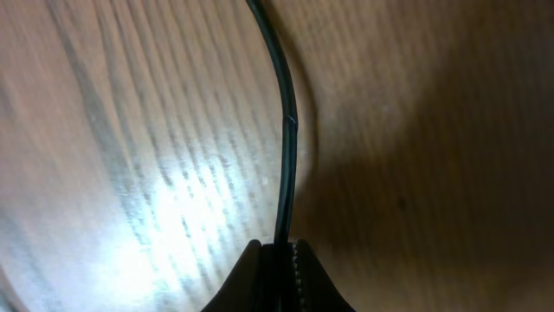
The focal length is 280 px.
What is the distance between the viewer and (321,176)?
4.07 inches

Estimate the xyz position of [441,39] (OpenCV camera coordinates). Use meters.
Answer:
(0.054, -0.039, 0.093)

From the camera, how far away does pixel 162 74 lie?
0.10 metres

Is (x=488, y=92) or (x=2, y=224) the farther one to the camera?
(x=2, y=224)

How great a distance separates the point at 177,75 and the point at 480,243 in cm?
12.7

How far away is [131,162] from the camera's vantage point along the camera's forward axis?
4.38 inches

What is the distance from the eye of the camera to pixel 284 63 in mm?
97

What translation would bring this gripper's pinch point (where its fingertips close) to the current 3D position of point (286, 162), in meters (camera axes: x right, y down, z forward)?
(0.004, -0.031, 0.005)

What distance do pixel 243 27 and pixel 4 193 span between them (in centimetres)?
12.4

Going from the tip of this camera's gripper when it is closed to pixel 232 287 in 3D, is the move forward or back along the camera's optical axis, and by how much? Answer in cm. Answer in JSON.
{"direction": "back", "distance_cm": 3.2}

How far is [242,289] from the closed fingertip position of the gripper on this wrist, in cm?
3.3

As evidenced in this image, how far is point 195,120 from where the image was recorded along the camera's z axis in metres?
0.11

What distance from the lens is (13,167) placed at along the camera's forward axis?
0.387ft

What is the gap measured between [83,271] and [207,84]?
0.10 m

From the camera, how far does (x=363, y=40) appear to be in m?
0.10

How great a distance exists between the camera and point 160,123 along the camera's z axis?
4.24 inches

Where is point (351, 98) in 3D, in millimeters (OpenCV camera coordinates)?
(25, -20, 99)

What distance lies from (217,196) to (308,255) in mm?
45

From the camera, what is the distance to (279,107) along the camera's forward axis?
0.334 ft

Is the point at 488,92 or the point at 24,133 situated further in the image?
the point at 24,133

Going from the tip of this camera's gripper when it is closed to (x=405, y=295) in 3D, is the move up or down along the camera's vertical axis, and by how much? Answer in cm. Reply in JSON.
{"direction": "down", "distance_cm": 2.0}

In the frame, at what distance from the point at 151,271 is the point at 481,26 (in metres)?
0.15

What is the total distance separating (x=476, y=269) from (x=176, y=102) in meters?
0.13

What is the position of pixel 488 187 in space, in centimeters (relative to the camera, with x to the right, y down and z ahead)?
(7.4, 1.1, 9.8)
